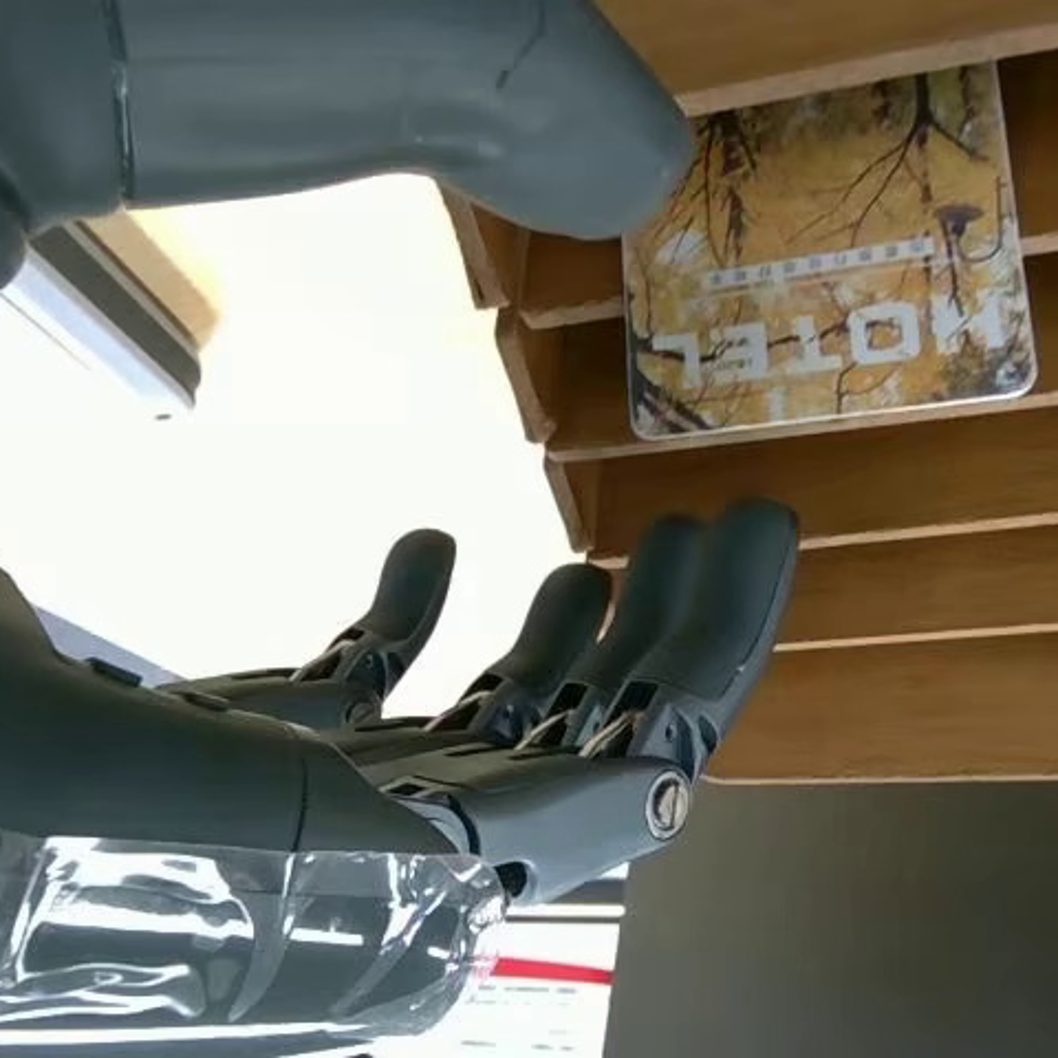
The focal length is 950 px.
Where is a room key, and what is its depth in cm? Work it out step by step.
Position in the image: (827, 254)
Endpoints: (625, 276), (1017, 227)
Size in pixels = sqrt((1017 - 625)^2 + (276 - 227)^2) = 395 px
True size ≈ 5.3 cm
Depth = focal length * true size / size in pixels = 950 * 5.3 / 395 = 12.7 cm
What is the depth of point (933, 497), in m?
0.16
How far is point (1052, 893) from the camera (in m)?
0.25
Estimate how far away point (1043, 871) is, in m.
0.26
